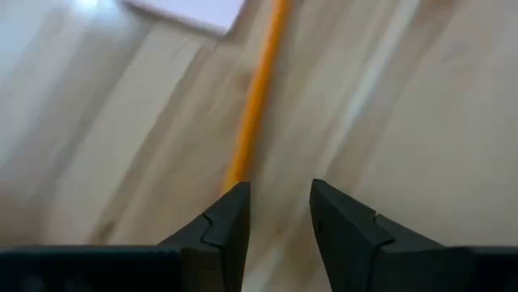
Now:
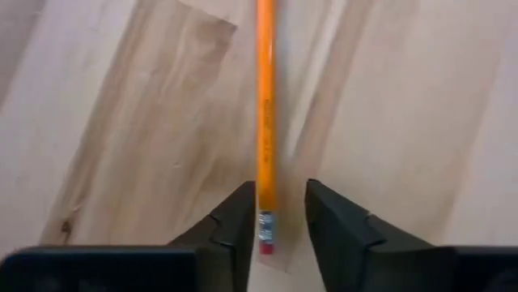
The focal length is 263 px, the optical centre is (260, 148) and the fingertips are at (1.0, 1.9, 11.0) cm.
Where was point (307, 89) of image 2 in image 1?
[342, 126]
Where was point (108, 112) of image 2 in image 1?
[153, 148]
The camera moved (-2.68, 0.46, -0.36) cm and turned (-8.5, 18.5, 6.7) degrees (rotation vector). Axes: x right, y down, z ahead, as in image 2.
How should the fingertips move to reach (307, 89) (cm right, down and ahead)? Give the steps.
Same point in image 1: (342, 126)
Lens distortion: small
Without the rotation = (342, 126) rotated by (8.5, -18.5, -6.7) degrees = (250, 83)
Disparity in x = 250 − 307 = -57 px
Pixels from centre = 250 − 260 = -10 px
Depth = (focal length × move right − pixels from centre × move ahead) ÷ disparity = (263 × (-2.68) − (-10) × (-0.36)) ÷ (-57) = (-704.84 − 3.6) ÷ (-57) = -708.44 ÷ (-57) = 12.4 cm
Right of the camera = (x − centre x) × depth ÷ focal length = (307 − 260) × 12.4 ÷ 263 = 2.2 cm
Down from the camera = (y − centre y) × depth ÷ focal length = (89 − 148) × 12.4 ÷ 263 = -2.8 cm
From the fingertips = (right, down, depth) − fingertips = (2.2, -2.8, 12.4) − (1.0, 1.9, 11.0) = (1.2, -4.7, 1.4) cm
Is that point where the fingertips would close? no
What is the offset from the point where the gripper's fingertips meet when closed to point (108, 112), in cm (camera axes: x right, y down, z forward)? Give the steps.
Same point in image 1: (153, 148)
Lens distortion: small
Without the rotation = (153, 148) rotated by (8.5, -18.5, -6.7) degrees = (31, 125)
Disparity in x = 31 − 108 = -77 px
Pixels from centre = 31 − 260 = -229 px
Depth = (focal length × move right − pixels from centre × move ahead) ÷ disparity = (263 × (-2.68) − (-229) × (-0.36)) ÷ (-77) = (-704.84 − 82.44) ÷ (-77) = -787.28 ÷ (-77) = 10.2 cm
Right of the camera = (x − centre x) × depth ÷ focal length = (108 − 260) × 10.2 ÷ 263 = -5.9 cm
Down from the camera = (y − centre y) × depth ÷ focal length = (112 − 148) × 10.2 ÷ 263 = -1.4 cm
From the fingertips = (right, down, depth) − fingertips = (-5.9, -1.4, 10.2) − (1.0, 1.9, 11.0) = (-6.9, -3.3, -0.8) cm
Is that point where the fingertips would close? no
